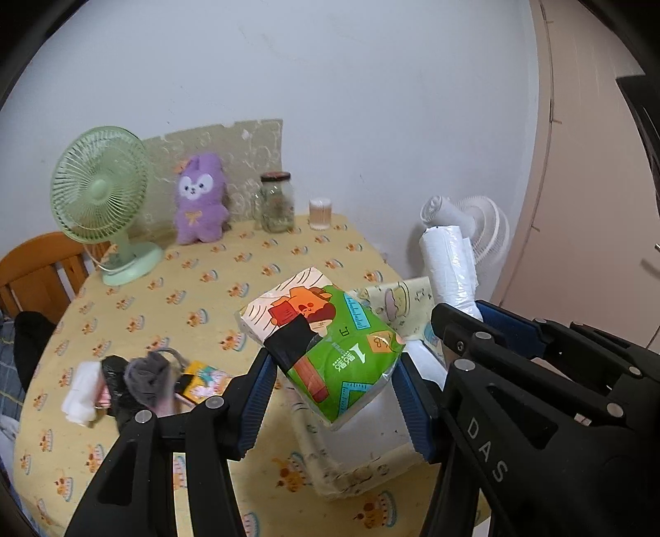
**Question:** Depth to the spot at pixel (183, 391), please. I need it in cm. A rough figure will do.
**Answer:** 21 cm

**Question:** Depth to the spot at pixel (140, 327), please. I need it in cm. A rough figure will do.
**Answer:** 31 cm

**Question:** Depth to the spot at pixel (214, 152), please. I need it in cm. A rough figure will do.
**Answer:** 53 cm

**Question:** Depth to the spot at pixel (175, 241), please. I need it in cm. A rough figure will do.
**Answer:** 55 cm

